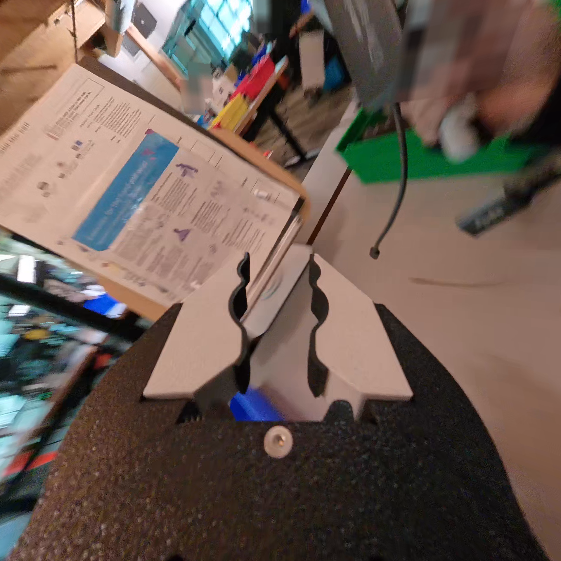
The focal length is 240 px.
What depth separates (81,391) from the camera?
4.500ft

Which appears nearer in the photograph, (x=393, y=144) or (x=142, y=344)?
(x=142, y=344)

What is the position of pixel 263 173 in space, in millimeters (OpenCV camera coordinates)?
(-31, -196, 430)

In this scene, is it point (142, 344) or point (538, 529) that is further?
point (538, 529)

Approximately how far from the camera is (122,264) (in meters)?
0.36

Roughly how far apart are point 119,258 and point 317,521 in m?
0.41

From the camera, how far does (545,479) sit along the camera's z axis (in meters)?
0.19

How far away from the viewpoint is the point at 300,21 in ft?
8.17

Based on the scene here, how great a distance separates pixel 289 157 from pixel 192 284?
114.90 inches

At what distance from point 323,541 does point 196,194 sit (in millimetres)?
430

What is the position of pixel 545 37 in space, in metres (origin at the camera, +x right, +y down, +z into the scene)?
(0.175, -0.161, 0.155)

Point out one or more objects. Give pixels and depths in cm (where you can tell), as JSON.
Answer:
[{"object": "white table", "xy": [440, 318], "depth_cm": 29.3}, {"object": "dark cable", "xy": [402, 169]}, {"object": "clear stand", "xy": [279, 291]}]

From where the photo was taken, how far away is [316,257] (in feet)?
0.42

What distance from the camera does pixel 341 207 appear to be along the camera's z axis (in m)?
0.54

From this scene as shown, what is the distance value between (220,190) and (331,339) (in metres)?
0.39

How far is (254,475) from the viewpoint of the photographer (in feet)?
0.15

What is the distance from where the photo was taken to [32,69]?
170.55 inches

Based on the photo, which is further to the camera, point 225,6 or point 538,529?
point 225,6
